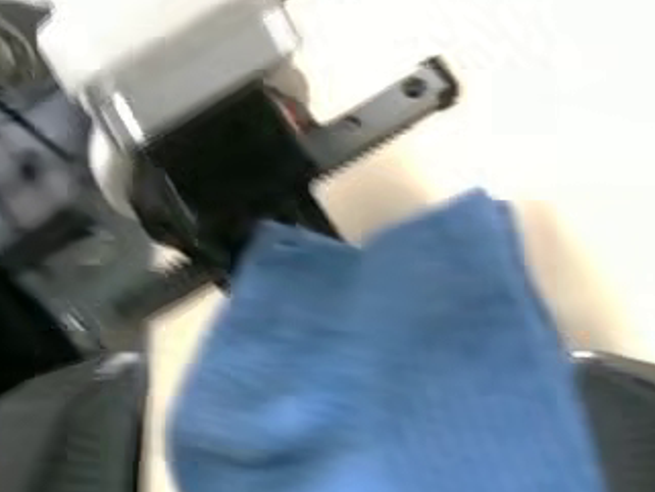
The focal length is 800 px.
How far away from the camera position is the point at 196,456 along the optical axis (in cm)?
18.5

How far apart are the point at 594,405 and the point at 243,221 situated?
0.405 ft

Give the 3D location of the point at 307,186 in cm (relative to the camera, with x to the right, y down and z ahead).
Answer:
(-0.5, -1.5, 20.8)

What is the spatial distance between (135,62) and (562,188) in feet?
0.475

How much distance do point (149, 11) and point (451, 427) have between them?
0.106 meters

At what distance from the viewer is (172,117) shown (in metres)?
0.171

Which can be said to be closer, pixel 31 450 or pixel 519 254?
pixel 31 450

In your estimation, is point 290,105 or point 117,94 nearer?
point 117,94

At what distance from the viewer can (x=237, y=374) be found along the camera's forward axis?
190 mm

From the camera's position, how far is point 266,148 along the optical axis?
0.201 m

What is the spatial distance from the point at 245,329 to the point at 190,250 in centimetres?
3.4

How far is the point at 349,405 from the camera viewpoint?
0.186 m

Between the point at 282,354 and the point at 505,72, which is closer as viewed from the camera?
the point at 282,354

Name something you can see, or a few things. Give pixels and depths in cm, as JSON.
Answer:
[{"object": "blue socks", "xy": [409, 464], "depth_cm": 17.4}]

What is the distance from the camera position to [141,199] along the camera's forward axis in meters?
0.216

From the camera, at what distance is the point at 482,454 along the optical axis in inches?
6.56

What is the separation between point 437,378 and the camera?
179 mm

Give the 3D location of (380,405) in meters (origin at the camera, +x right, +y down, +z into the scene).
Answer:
(0.012, 0.037, 0.183)
